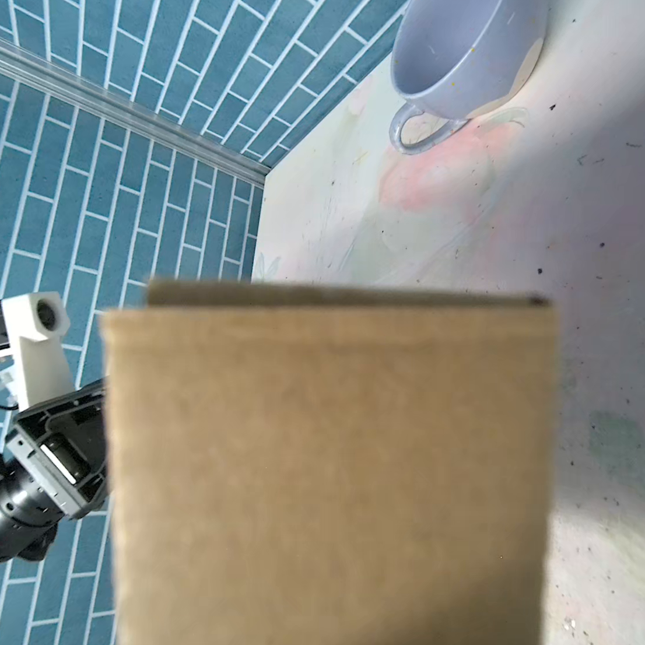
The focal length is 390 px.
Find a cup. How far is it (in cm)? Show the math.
Location: (458, 87)
Edge pixels: (391, 67), (533, 67)
Apparent size = 533 - 391 = 142 px
Actual size ≈ 11.6 cm
Depth = focal length * actual size / apparent size = 390 * 11.6 / 142 = 31.9 cm
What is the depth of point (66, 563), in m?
0.639
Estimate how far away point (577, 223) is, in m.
0.271
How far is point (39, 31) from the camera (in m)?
0.583
